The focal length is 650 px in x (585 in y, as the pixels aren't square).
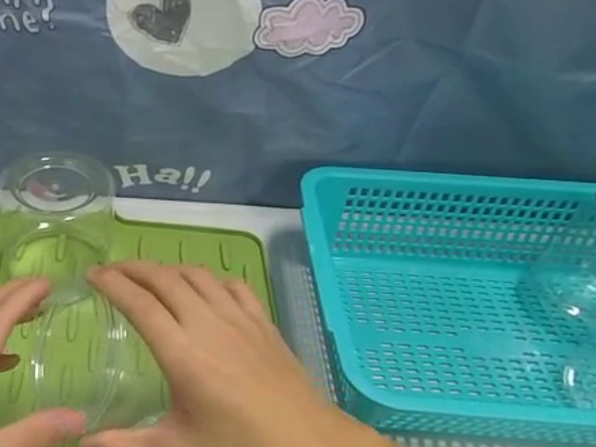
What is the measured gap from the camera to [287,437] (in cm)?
31.1

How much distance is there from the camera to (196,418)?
1.021 ft

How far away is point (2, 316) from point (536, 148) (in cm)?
55.3

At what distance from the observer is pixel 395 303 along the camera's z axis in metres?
0.657

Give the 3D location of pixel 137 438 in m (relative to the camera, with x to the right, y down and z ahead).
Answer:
(-0.079, 0.121, 0.321)

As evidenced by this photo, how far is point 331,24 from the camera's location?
542mm

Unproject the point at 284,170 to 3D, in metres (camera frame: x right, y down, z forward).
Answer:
(-0.014, -0.060, 0.678)

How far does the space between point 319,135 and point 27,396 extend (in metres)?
0.371

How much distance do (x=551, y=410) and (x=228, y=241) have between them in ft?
1.003

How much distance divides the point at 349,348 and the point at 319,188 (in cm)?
15.5

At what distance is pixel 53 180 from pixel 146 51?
14.4cm

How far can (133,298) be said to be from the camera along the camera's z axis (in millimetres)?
317

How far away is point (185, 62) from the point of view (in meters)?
0.542

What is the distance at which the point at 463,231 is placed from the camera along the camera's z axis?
0.684 metres

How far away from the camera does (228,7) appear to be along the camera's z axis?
504 mm

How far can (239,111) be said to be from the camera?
59.4cm

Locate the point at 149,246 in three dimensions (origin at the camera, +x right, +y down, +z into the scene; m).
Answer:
(-0.144, 0.026, 0.633)
